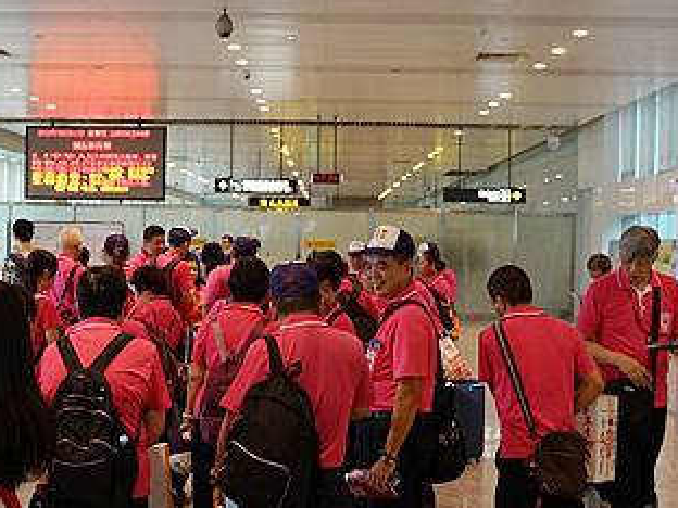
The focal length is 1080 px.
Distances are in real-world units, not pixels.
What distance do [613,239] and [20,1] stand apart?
11.1 meters

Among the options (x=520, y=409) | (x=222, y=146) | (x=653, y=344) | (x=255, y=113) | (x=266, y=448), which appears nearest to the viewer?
(x=266, y=448)

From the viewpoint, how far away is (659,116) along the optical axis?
16.2m

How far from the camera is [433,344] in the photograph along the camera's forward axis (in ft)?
12.7

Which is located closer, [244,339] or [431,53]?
[244,339]

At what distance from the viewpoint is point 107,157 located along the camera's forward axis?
1519 centimetres

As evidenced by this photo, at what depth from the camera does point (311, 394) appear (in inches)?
134

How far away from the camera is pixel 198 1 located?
10180 millimetres

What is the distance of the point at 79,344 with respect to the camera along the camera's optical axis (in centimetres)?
327

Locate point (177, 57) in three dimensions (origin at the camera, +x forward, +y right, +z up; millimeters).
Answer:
(13170, -1998, 2428)

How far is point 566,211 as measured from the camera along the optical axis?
21019mm

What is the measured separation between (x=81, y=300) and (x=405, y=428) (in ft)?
4.00

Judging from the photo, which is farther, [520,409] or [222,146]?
[222,146]

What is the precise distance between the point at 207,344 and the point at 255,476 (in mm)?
1272

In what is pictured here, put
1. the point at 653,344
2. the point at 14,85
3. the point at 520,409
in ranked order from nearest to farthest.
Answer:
the point at 520,409, the point at 653,344, the point at 14,85

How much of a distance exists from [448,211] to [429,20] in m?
10.2

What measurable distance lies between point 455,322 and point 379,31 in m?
4.50

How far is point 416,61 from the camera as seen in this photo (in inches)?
519

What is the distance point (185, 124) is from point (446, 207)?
19.7 ft

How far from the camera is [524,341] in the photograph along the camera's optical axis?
4137 millimetres

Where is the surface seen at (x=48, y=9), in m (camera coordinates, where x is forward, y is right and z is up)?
(10.50, -2.88, 2.43)

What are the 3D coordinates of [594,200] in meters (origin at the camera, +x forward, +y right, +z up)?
(19.43, 4.49, 0.94)

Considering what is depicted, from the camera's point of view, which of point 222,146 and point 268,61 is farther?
point 222,146
